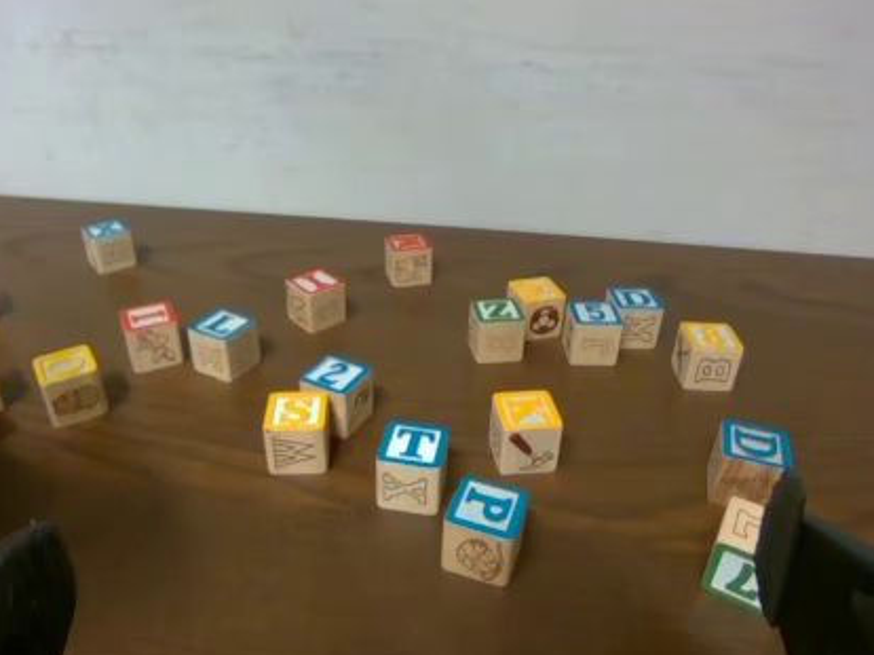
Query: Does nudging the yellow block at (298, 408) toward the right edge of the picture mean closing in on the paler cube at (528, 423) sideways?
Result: yes
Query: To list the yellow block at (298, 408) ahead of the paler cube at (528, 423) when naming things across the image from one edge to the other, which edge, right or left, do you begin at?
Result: left
